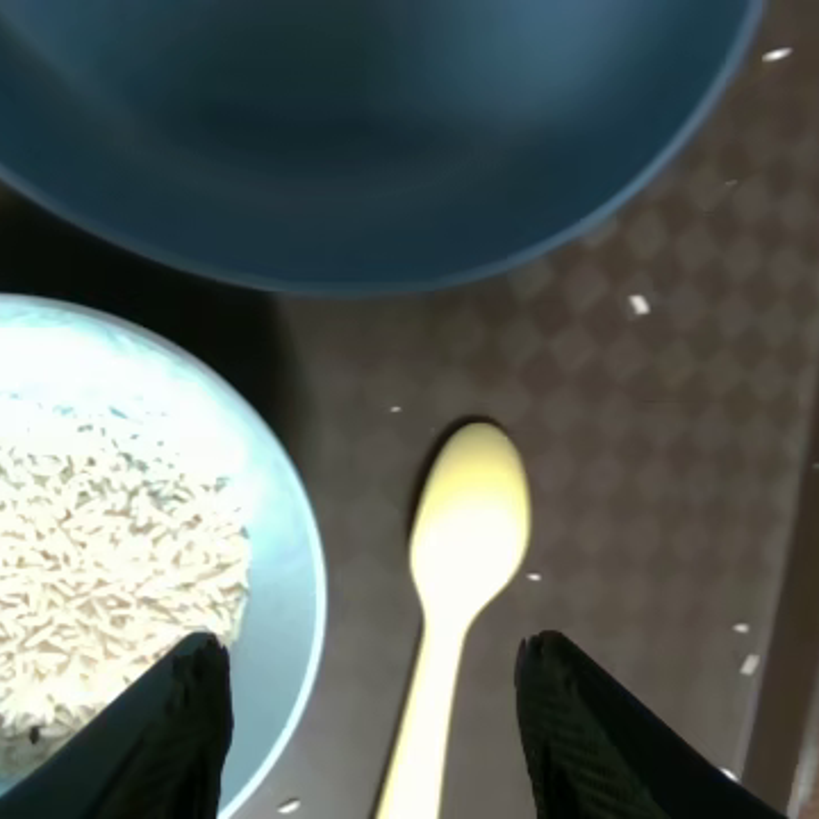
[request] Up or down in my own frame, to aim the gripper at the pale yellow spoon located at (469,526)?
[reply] Down.
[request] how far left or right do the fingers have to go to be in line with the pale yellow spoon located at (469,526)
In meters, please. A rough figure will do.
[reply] 0.03 meters right.
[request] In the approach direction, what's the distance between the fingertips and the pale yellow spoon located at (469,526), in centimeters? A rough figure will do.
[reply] 10 centimeters.
